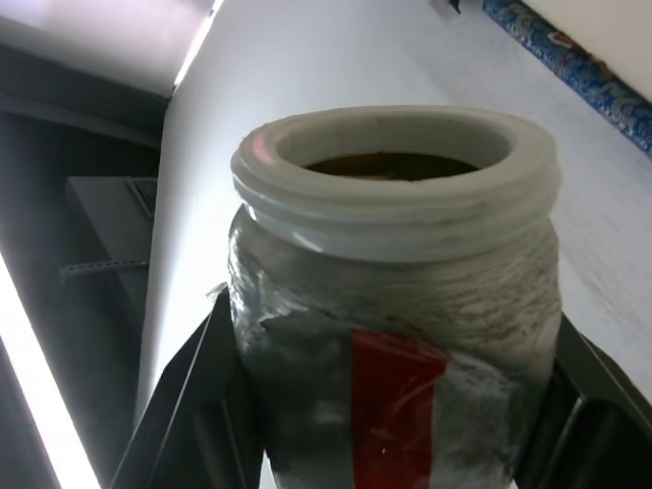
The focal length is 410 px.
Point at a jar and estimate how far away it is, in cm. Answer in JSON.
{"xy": [397, 306], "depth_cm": 5.5}
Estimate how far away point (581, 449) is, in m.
0.060
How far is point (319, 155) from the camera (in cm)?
6.8
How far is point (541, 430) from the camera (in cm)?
6.4
